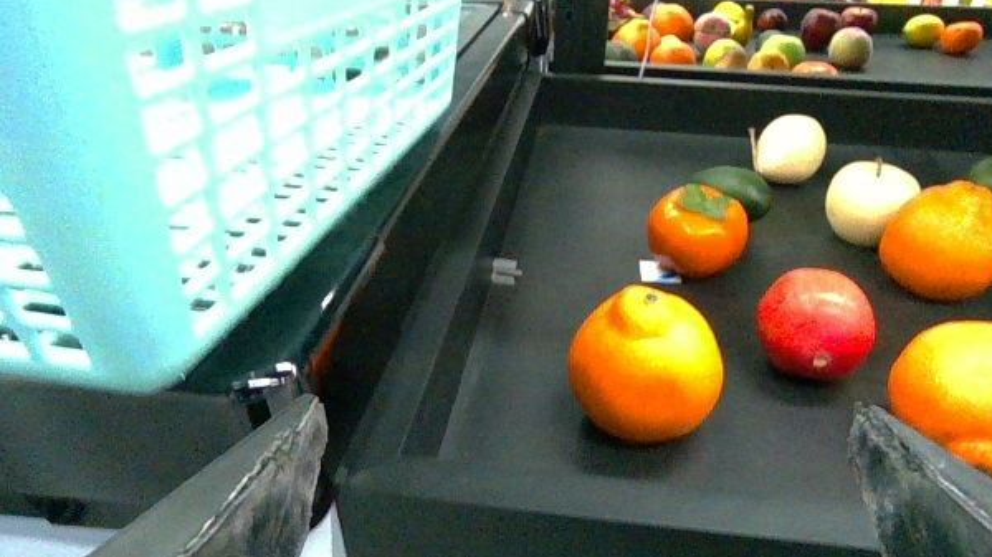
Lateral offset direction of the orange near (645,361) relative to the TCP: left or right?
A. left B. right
B
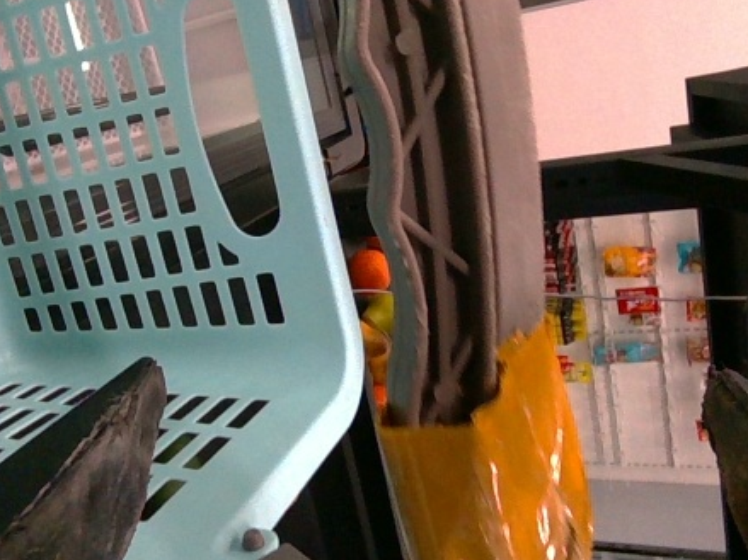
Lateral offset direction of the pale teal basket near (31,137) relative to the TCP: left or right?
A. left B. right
A
